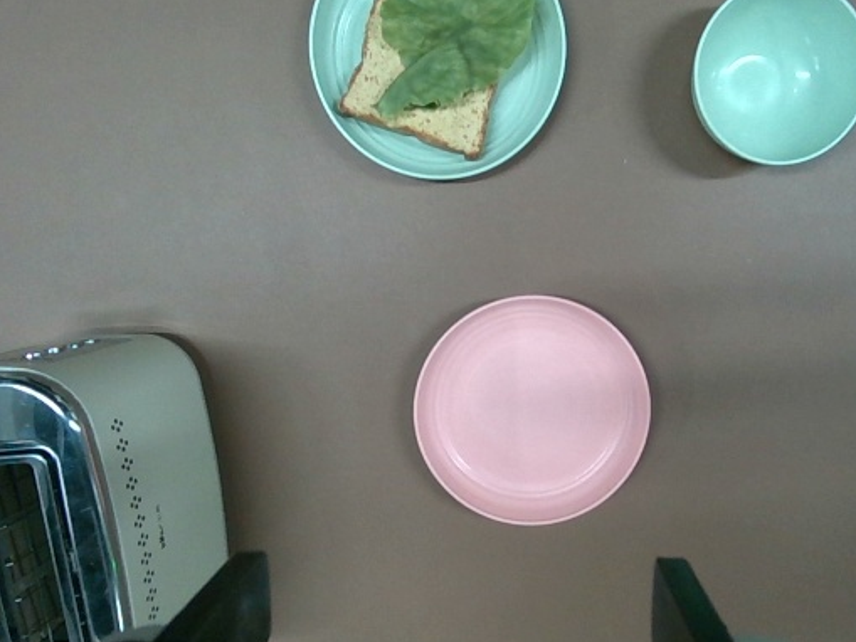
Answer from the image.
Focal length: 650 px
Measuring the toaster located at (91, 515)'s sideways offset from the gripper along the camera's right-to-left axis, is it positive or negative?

positive

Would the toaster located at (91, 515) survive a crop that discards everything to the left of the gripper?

no

